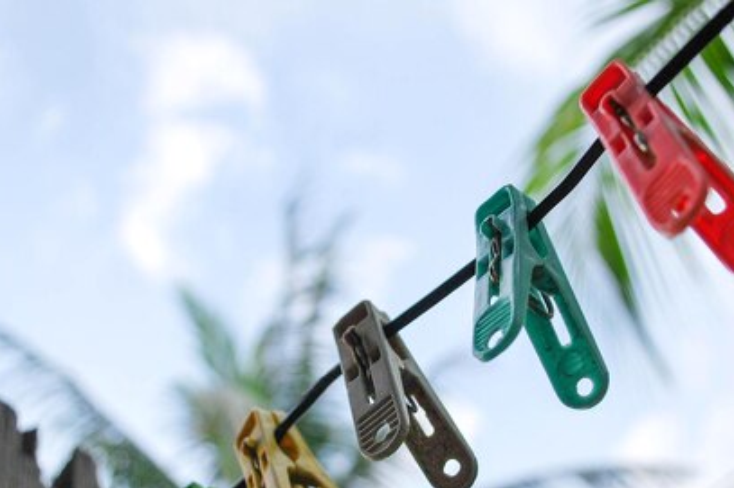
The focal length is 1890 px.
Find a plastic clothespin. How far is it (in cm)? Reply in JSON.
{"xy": [531, 301], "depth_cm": 62.7}
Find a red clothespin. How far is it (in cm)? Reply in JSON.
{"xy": [680, 175], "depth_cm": 53.2}
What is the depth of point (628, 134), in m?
0.564
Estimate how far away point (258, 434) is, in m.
0.707
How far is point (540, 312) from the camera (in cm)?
62.6
